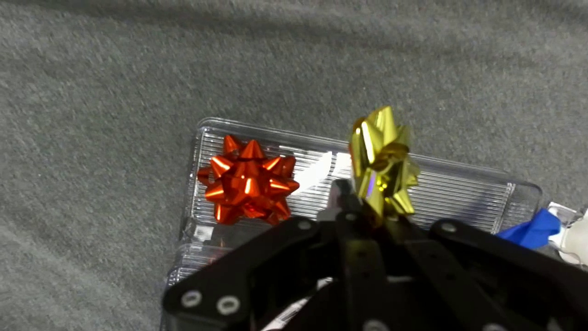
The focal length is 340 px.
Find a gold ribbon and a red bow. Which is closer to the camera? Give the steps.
Gold ribbon: pixel (383, 156), depth ≈ 13.4 cm
Red bow: pixel (248, 184), depth ≈ 22.2 cm
Compare the depths: 13.4 < 22.2
Closer: gold ribbon
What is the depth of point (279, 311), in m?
0.110
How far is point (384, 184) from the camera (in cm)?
13.2
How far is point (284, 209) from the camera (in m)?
0.231
